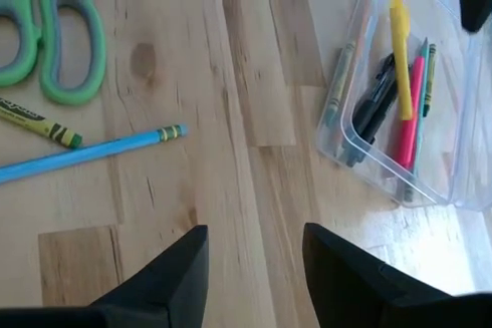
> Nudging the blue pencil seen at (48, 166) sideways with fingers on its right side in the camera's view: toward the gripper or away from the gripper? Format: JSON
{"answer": "away from the gripper"}
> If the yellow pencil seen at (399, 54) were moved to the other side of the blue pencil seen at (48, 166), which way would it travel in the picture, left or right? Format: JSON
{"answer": "left"}
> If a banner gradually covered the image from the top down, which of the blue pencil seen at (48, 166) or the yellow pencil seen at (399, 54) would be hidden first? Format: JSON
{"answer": "the yellow pencil"}
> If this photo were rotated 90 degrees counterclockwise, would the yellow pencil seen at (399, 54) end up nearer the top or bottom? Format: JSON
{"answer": "top"}
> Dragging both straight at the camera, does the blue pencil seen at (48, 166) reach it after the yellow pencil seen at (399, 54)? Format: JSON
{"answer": "no"}
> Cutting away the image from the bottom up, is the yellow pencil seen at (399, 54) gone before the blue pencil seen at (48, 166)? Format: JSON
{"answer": "no"}
